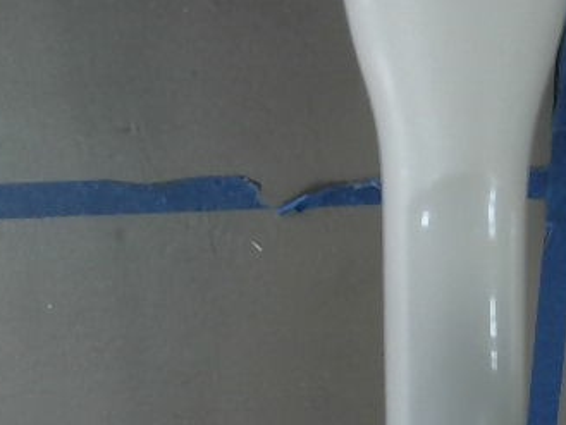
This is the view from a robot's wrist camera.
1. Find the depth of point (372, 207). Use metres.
Roughly 0.22 metres from the viewpoint.
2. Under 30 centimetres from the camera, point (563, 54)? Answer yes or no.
Yes.
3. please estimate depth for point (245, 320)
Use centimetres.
Roughly 23 centimetres.
